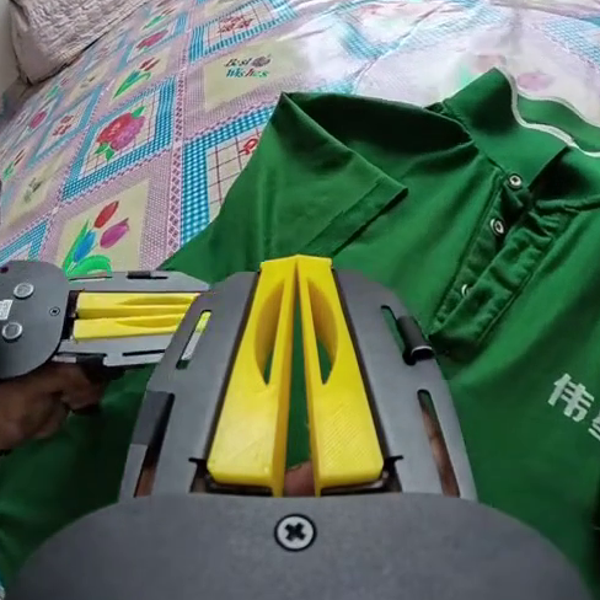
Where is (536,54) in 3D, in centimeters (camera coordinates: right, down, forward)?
(28.4, -28.4, 28.4)

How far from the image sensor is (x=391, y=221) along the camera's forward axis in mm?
260

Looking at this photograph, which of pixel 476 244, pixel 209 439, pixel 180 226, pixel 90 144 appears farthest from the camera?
pixel 90 144

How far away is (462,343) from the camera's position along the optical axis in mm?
196

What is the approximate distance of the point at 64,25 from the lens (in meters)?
1.028

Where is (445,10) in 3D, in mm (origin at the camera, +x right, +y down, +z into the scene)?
(220, -428, 374)

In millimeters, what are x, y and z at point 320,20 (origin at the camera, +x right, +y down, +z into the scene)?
(33, -474, 469)

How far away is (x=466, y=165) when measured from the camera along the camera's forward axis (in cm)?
24.9

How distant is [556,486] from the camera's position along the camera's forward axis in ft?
0.498

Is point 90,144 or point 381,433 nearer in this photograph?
point 381,433

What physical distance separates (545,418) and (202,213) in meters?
0.349

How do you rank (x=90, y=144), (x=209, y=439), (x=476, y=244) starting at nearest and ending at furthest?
(x=209, y=439), (x=476, y=244), (x=90, y=144)

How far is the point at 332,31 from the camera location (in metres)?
0.436

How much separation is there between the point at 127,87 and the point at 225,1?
0.388m

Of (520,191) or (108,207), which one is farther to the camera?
(108,207)

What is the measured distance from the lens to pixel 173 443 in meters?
0.066

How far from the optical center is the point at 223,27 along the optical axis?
1.963 feet

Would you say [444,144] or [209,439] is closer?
[209,439]

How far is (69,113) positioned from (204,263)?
834 millimetres

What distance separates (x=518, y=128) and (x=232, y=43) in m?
0.548

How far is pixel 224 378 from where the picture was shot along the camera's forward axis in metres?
0.078

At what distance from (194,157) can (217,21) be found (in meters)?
0.530

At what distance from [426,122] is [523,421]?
0.802 feet
